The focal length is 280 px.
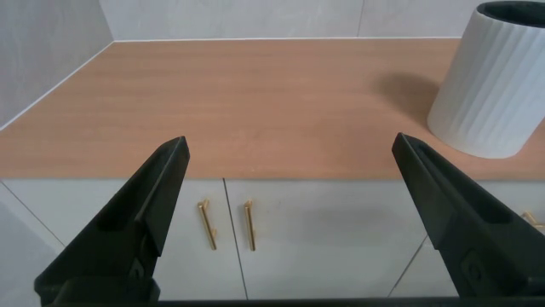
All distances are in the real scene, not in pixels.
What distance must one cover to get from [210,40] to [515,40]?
0.78m

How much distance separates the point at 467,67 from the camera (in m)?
0.41

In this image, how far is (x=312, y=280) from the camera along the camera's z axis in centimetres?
76.3

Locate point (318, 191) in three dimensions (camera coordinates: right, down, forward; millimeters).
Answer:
(81, 58, 478)

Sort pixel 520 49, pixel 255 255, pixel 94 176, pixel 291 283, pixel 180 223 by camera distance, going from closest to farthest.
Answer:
pixel 520 49, pixel 94 176, pixel 180 223, pixel 255 255, pixel 291 283

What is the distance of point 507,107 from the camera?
0.40 metres

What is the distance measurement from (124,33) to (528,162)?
1.07 m

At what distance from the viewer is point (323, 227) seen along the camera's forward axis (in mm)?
561

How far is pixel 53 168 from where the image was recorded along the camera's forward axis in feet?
1.48

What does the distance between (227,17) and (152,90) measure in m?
0.38

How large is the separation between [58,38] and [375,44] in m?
0.87

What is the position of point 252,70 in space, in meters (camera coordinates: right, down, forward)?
(-0.047, -0.224, 0.717)

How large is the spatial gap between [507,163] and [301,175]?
338 mm

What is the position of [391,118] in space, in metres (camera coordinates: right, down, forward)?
(0.235, -0.077, 0.542)

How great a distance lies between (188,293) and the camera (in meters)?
0.84

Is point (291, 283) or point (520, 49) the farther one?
point (291, 283)

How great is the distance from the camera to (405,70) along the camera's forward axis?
710mm

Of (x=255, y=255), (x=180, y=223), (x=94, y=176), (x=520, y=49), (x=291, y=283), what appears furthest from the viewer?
(x=291, y=283)

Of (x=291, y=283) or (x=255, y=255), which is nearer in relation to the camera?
(x=255, y=255)

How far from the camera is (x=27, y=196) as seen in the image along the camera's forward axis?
19.61 inches

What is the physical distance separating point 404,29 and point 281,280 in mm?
847

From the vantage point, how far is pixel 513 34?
13.72 inches

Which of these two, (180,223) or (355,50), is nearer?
(180,223)
